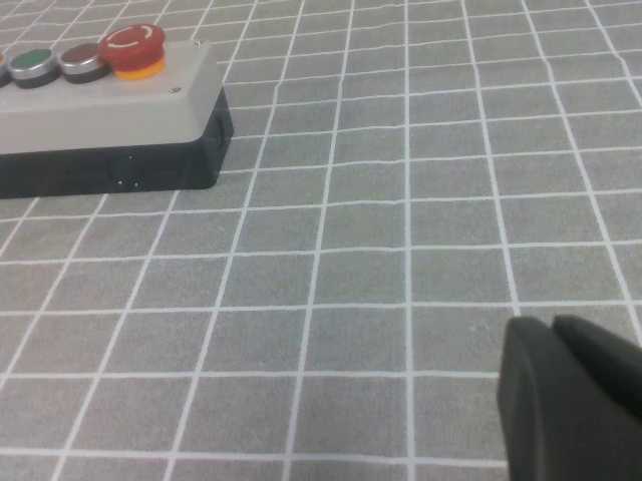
(1) Please identify which of the spot at x=227, y=311 and the spot at x=287, y=50 is nearest the camera. Answer in a sentence.
Solution: Comparing how far the spot at x=227, y=311 and the spot at x=287, y=50 are from the camera, the nearer is the spot at x=227, y=311.
(2) Report the depth value at the spot at x=440, y=215. No need to be exact. Answer in a sentence.
Solution: The camera is separated from the spot at x=440, y=215 by 32 cm.
(3) If I'm looking through this camera, how far away is the spot at x=380, y=399? No need to be exact. Answer in a sentence.
Solution: In camera coordinates, the spot at x=380, y=399 has a depth of 25 cm.
(4) Is it the spot at x=540, y=272 or the spot at x=273, y=150 that's farther from the camera? Answer in a sentence.
Solution: Comparing the spot at x=540, y=272 with the spot at x=273, y=150, the object at greater depth is the spot at x=273, y=150.
(5) For this image, determine the depth of the spot at x=416, y=354. No need to be exact. Answer in a sentence.
Solution: Seen from the camera, the spot at x=416, y=354 lies at a depth of 26 cm.
